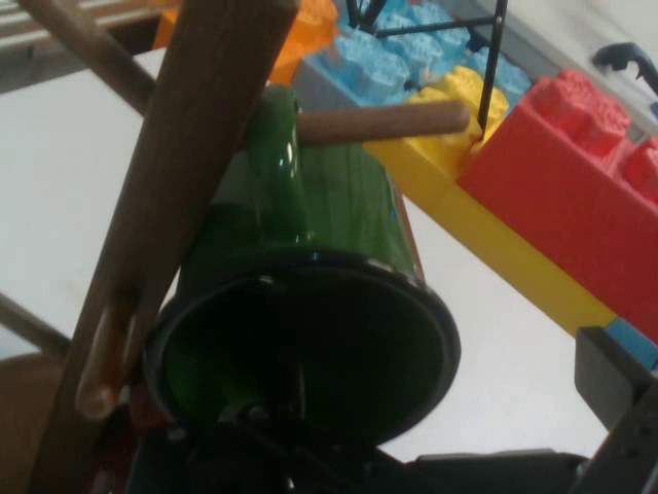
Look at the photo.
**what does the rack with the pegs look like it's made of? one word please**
wood

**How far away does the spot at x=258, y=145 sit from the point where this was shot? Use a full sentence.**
The camera sees the spot at x=258, y=145 at a depth of 156 millimeters.

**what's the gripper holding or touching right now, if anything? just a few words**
nothing clearly, but it's right by the green mug

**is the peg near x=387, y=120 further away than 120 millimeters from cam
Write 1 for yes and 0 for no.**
1

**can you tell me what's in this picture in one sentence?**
a shiny green mug with a dark rim hangs on a wooden peg rack, with big colorful toy bricks behind it and black gripper parts along the bottom.

